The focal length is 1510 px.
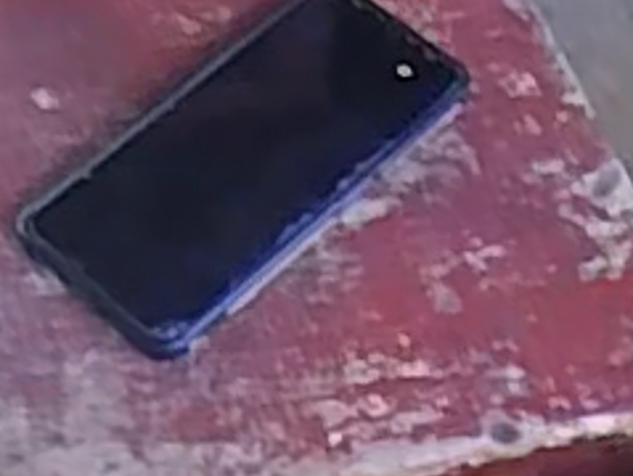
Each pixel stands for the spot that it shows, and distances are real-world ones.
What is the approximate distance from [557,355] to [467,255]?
0.182ft

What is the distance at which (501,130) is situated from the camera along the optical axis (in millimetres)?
614

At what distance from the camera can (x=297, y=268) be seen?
0.558 m

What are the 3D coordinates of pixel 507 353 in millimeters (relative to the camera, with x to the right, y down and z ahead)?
(68, 41, 539)

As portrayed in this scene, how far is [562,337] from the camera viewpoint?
1.797ft

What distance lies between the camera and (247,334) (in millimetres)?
539

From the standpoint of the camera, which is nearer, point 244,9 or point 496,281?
point 496,281

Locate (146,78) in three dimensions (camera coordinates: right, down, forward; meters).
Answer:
(-0.067, -0.064, 0.611)

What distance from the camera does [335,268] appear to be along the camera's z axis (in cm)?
56.2

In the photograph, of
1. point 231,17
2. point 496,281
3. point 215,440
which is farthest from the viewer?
point 231,17

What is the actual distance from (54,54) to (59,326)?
0.134 meters

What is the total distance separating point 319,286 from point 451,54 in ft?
0.431

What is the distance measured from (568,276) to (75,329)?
185mm

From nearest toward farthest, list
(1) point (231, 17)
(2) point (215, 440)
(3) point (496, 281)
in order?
(2) point (215, 440) < (3) point (496, 281) < (1) point (231, 17)

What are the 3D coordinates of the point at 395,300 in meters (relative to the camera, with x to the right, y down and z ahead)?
(0.029, 0.023, 0.555)

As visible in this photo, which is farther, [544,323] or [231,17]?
[231,17]

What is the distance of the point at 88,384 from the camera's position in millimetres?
522

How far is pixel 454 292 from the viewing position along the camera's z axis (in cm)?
56.1

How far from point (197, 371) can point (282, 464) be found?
48mm

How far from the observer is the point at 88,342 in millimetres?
530

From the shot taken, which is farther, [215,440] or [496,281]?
[496,281]

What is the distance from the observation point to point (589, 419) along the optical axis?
0.530 metres

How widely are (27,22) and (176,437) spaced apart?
20.6 centimetres
